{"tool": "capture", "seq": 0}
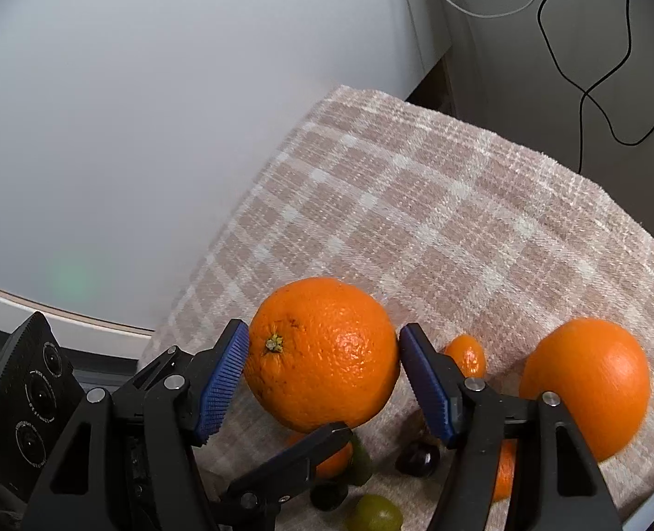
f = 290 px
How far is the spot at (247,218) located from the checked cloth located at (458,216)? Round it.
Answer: Roughly 7 inches
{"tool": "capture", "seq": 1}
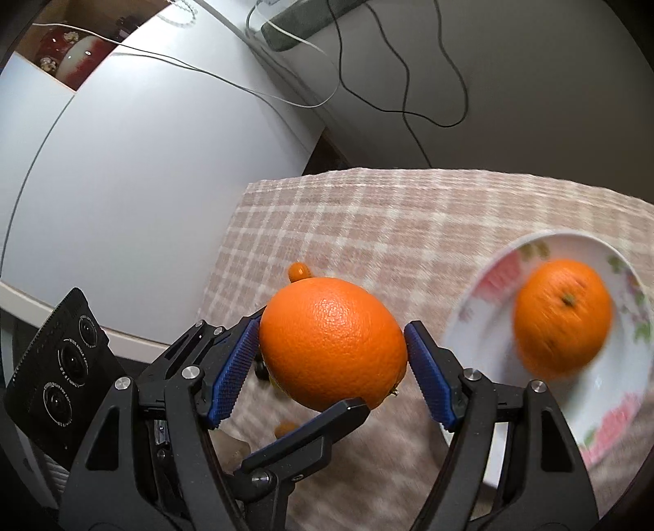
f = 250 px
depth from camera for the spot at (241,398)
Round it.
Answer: Roughly 10 inches
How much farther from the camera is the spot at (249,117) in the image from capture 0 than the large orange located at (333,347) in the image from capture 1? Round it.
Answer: 5 inches
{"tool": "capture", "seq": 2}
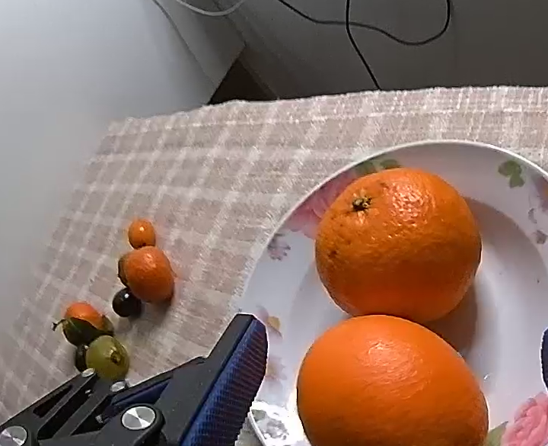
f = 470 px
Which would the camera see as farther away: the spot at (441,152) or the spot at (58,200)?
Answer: The spot at (58,200)
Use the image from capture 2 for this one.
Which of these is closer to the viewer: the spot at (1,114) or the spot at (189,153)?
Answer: The spot at (189,153)
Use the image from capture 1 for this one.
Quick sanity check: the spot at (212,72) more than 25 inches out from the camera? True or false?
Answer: False
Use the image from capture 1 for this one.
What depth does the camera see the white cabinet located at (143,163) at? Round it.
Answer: Roughly 12 inches
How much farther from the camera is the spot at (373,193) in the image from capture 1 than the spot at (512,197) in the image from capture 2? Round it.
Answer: 3 inches
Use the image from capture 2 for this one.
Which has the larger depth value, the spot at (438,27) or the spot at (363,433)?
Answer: The spot at (438,27)
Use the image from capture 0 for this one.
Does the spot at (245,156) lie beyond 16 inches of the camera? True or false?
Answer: False
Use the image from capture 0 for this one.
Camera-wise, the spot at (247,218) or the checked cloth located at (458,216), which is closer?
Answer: The checked cloth located at (458,216)
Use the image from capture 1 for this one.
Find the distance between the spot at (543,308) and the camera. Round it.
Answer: Roughly 4 inches
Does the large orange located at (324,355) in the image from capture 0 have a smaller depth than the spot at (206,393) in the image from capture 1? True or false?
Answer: False
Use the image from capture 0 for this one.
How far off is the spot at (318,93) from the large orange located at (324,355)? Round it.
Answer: Roughly 9 inches
